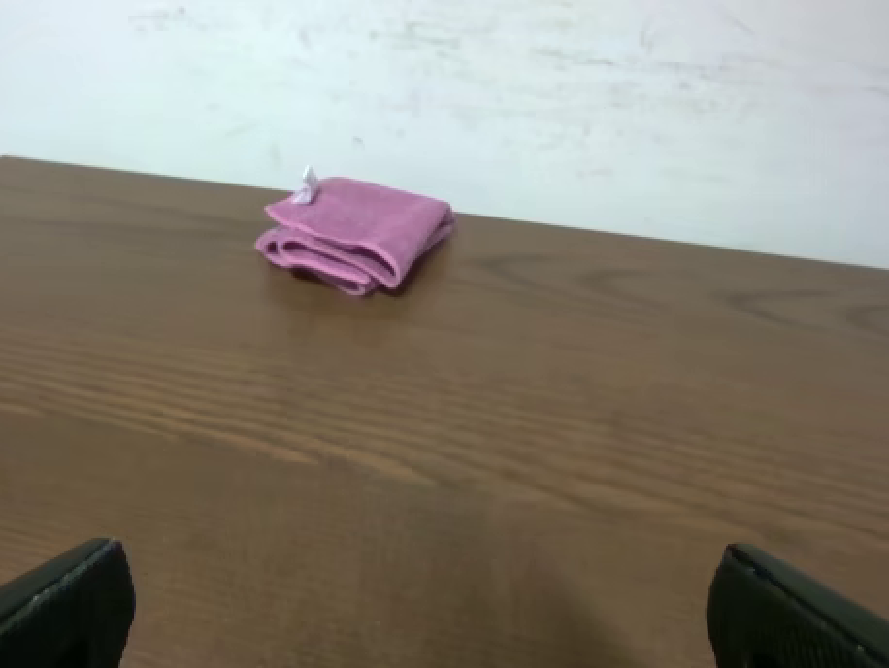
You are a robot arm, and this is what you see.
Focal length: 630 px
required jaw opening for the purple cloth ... 117 mm
